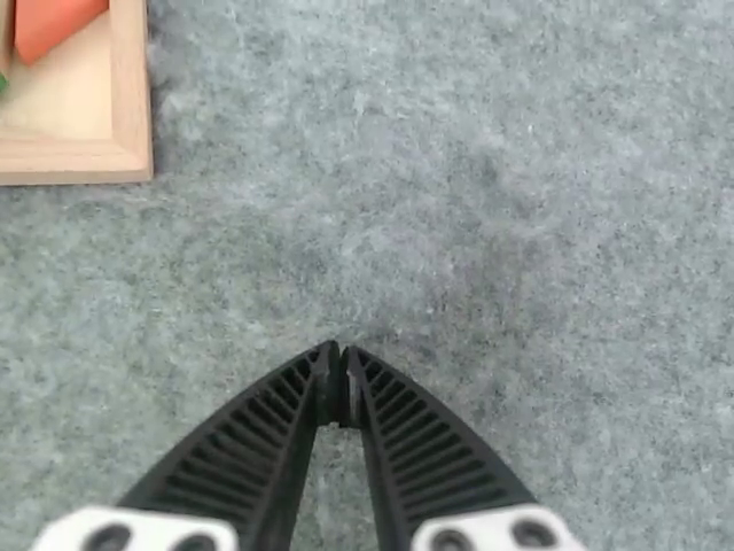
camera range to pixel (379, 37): 7.3in
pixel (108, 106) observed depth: 5.9in
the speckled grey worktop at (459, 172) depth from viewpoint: 7.0in
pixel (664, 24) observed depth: 9.0in
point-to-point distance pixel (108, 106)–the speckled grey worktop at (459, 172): 4.4in
